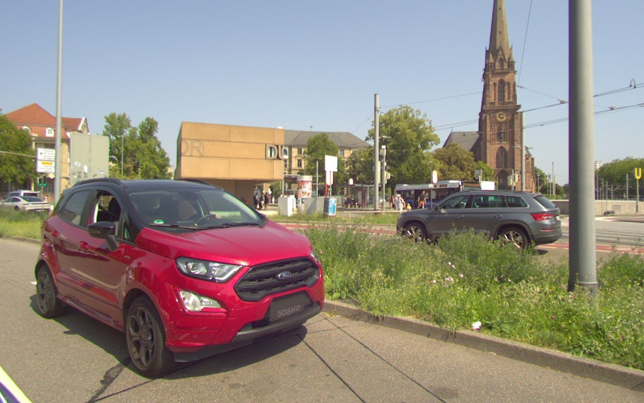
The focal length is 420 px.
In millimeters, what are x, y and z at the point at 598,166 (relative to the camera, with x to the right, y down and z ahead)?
(3313, -408, 4952)

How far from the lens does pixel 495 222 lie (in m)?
11.0

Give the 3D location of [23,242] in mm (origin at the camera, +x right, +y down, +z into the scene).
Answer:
(-8982, 1196, 13014)

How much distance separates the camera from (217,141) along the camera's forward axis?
123 feet

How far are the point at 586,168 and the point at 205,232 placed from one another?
4.44 m

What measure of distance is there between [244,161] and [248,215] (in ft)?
112

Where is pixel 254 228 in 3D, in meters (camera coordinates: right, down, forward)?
(-0.69, 0.27, 4.33)

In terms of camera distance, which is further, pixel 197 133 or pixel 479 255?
pixel 197 133

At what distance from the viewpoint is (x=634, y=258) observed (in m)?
5.55

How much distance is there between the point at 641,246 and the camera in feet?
18.7

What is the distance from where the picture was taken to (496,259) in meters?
6.96

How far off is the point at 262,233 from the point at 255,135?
1397 inches

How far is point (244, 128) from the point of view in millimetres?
38208

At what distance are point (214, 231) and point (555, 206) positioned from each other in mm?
9368

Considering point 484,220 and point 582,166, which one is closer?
point 582,166

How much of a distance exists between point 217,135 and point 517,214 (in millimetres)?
30823

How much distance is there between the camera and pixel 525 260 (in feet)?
20.5

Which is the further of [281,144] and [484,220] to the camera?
[281,144]

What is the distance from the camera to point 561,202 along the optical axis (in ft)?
33.6

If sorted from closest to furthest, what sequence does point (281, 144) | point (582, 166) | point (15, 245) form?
point (582, 166) < point (15, 245) < point (281, 144)

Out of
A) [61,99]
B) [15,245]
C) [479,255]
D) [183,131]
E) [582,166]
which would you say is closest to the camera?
[582,166]

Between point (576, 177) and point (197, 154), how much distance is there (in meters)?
34.9

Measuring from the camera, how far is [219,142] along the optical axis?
3751 cm
